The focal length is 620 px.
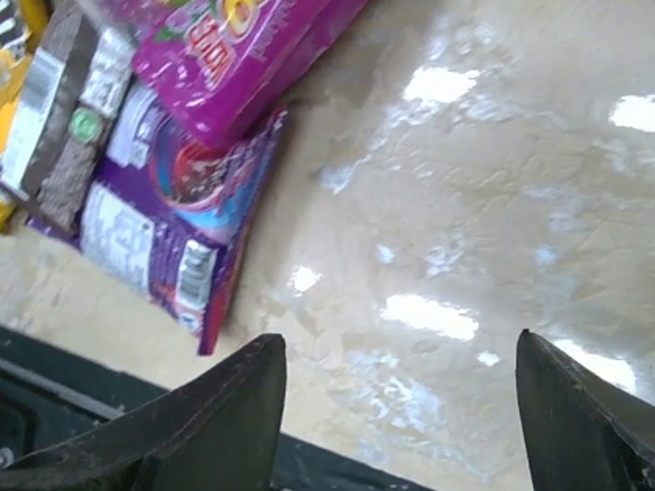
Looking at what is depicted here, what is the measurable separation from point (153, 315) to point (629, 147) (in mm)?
275

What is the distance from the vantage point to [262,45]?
251 millimetres

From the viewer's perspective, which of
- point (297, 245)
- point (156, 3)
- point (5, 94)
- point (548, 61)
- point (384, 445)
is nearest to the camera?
point (548, 61)

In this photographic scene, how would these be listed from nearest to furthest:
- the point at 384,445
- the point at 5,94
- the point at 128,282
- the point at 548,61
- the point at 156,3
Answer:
1. the point at 548,61
2. the point at 156,3
3. the point at 384,445
4. the point at 128,282
5. the point at 5,94

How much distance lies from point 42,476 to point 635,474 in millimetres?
65

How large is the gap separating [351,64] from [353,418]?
176 millimetres

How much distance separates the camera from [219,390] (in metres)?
0.105

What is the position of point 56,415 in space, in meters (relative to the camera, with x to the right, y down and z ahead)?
(-0.176, 0.112, 0.419)

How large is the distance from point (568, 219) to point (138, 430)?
0.696 ft

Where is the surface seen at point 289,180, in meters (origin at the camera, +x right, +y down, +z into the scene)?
(-0.019, -0.033, 0.323)

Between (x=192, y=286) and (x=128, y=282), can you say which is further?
(x=128, y=282)

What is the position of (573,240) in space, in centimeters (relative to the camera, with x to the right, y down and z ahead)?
(10.5, -0.2, 25.2)

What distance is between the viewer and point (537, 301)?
0.855 ft

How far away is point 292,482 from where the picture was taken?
0.332 meters

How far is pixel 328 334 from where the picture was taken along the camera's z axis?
0.315 m

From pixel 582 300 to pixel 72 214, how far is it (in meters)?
0.273

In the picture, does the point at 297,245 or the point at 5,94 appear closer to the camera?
the point at 297,245

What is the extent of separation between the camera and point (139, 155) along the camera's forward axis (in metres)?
0.328

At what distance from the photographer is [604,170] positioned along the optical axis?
0.245 meters

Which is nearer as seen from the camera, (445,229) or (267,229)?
(445,229)

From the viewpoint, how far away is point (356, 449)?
31.0cm

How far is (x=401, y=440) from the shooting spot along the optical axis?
297 millimetres

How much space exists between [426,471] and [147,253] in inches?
7.10
